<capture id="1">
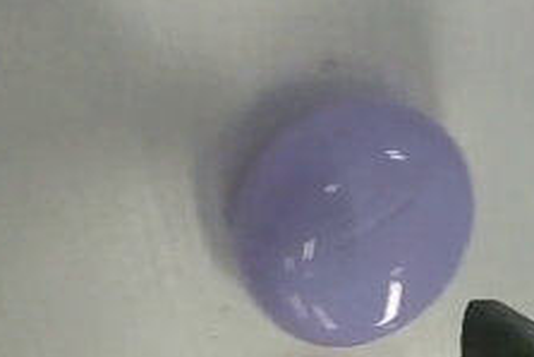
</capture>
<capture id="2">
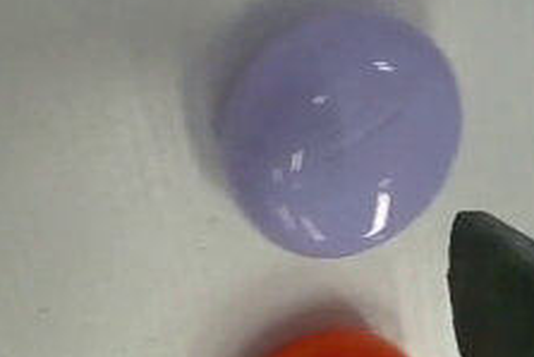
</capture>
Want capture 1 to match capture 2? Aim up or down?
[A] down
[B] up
A
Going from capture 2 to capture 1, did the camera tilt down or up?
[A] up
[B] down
A
